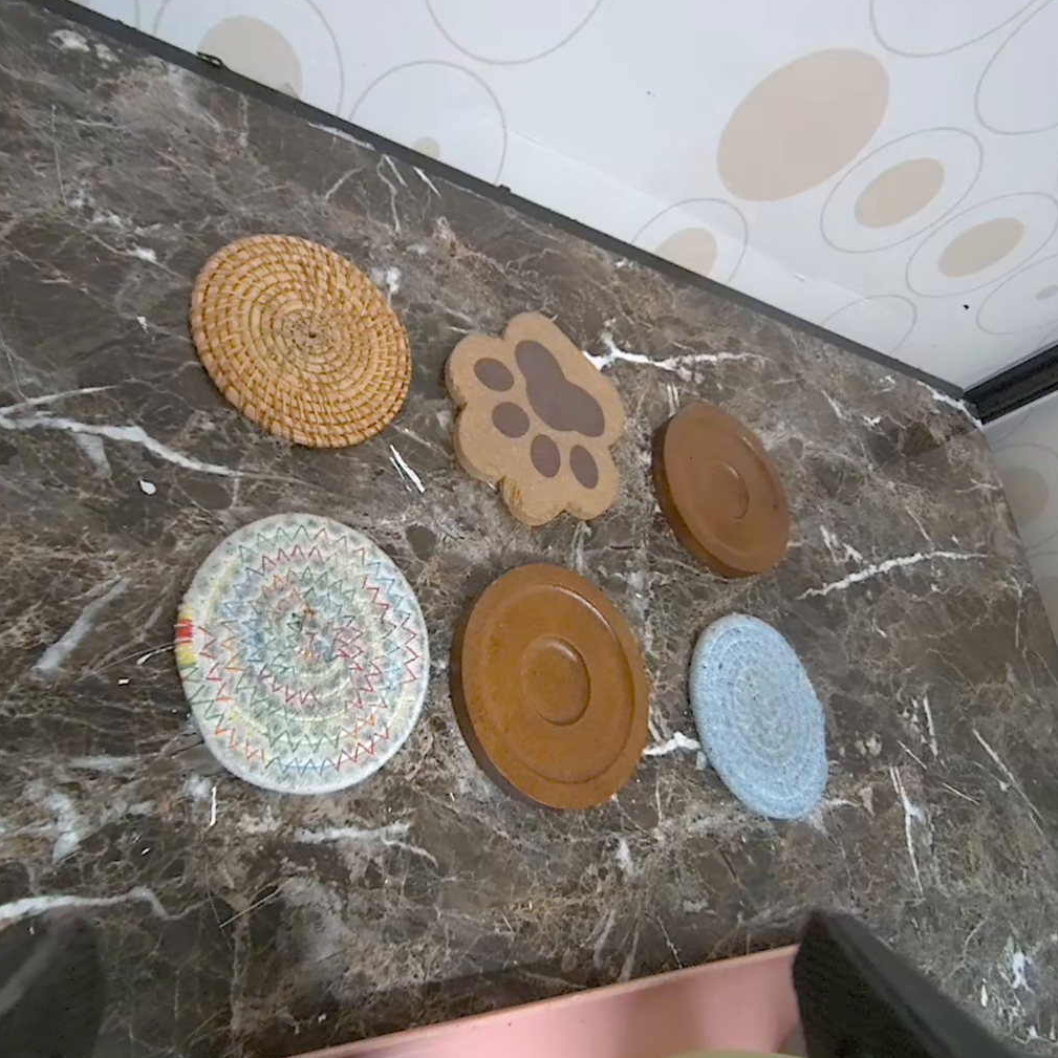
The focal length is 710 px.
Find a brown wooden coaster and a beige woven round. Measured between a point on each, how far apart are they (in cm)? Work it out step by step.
Brown wooden coaster: pixel (547, 669), depth ≈ 34.0 cm
Beige woven round: pixel (303, 345), depth ≈ 33.2 cm
Gap across the image ≈ 18.5 cm
Depth gap = 34.0 − 33.2 = 0.8 cm
Total distance = √(gap across the image² + depth gap²) = √(18.5² + 0.8²) = 18.5 cm
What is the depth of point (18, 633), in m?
0.244
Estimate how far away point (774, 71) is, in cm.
43.2
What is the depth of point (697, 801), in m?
0.367
